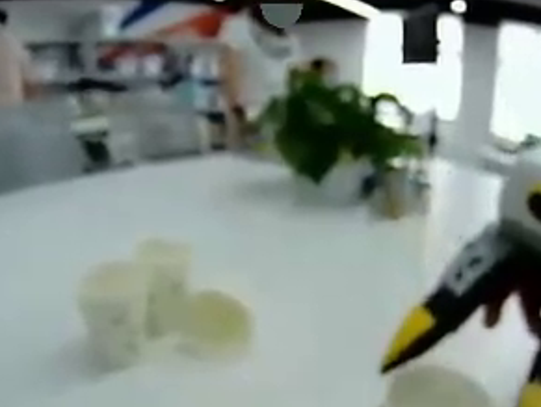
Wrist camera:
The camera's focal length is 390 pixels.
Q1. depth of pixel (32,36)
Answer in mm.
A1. 4140 millimeters.

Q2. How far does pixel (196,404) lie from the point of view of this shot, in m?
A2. 0.299 meters.

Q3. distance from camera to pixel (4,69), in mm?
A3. 1958 millimeters.

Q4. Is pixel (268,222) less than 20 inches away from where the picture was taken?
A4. No.

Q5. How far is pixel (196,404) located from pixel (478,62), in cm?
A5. 574.9 centimeters.

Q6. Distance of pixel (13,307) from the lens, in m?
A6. 0.407 meters.

